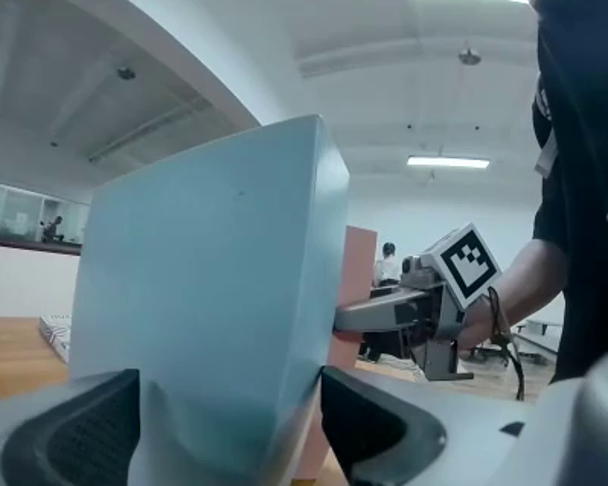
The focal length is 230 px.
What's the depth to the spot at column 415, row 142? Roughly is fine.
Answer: ~12 ft.
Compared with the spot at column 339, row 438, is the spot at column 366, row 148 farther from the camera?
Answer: Yes.
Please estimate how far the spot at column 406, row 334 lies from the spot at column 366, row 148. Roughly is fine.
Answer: ~14 ft.
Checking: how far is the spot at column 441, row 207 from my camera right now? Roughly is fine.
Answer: ~15 ft.
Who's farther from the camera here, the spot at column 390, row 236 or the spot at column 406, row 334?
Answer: The spot at column 390, row 236.
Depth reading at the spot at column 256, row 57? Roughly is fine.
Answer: ~6 ft.
